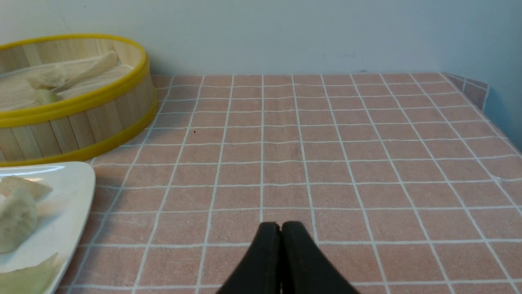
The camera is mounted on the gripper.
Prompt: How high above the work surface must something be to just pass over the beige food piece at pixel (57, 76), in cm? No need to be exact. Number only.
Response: 3

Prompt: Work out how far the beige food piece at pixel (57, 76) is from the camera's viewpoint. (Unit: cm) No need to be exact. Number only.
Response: 54

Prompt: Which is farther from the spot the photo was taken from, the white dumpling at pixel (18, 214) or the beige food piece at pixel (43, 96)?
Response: beige food piece

